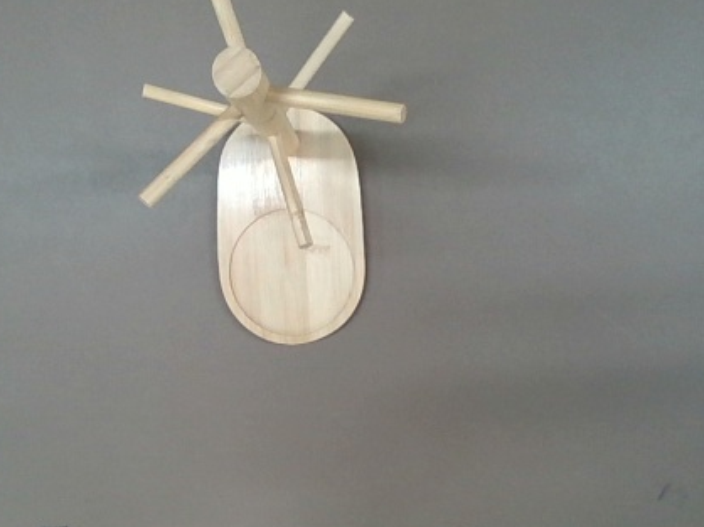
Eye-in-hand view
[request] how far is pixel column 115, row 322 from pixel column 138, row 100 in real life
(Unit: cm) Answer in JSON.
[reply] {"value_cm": 21.1}
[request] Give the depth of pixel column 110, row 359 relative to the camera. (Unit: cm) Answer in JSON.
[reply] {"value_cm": 62.0}
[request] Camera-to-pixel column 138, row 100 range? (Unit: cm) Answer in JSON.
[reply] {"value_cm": 60.9}
